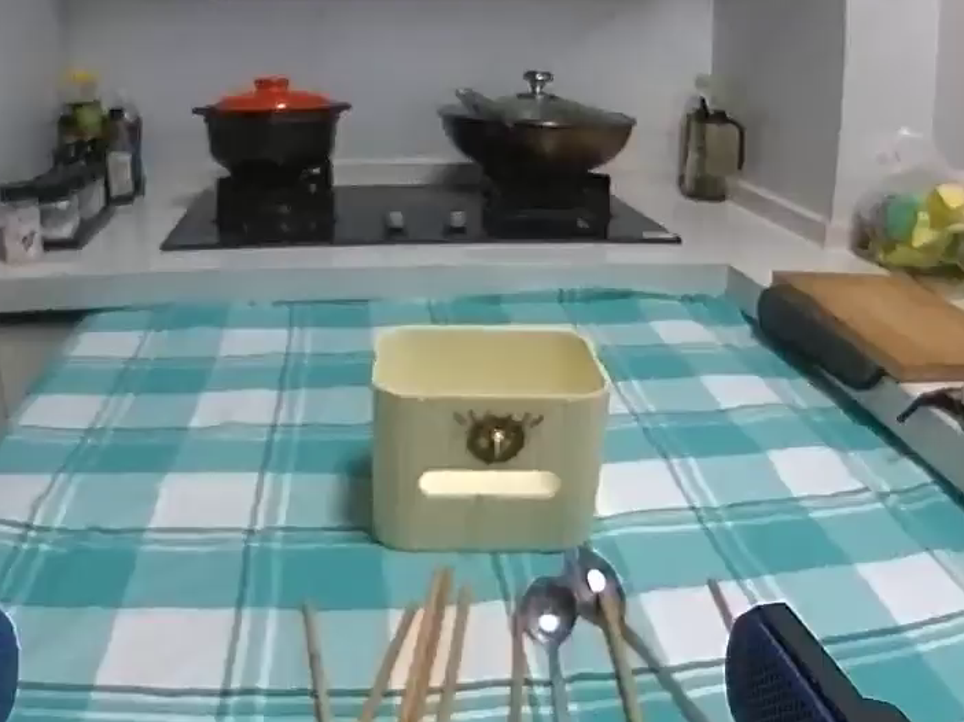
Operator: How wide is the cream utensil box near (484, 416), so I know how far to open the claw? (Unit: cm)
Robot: Approx. 15.4 cm.
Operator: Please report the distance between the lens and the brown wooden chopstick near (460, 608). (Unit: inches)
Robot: Approx. 20.8 in.
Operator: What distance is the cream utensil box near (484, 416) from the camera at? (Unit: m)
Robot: Approx. 0.547 m.
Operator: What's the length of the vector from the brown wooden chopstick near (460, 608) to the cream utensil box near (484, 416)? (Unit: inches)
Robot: Approx. 4.9 in.
